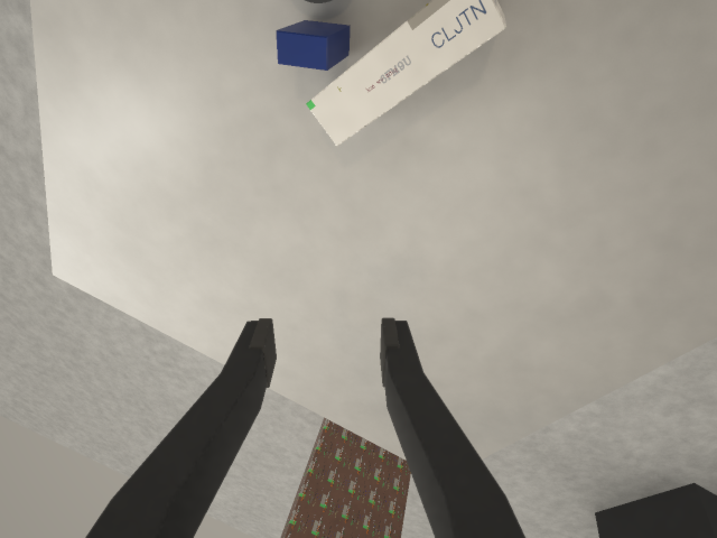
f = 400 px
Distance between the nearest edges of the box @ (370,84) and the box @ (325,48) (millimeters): 8
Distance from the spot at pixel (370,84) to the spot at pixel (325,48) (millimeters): 40
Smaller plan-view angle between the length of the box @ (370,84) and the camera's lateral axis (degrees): 37
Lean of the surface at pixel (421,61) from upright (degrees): 90
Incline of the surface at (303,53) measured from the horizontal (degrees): 0
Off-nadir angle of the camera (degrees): 40
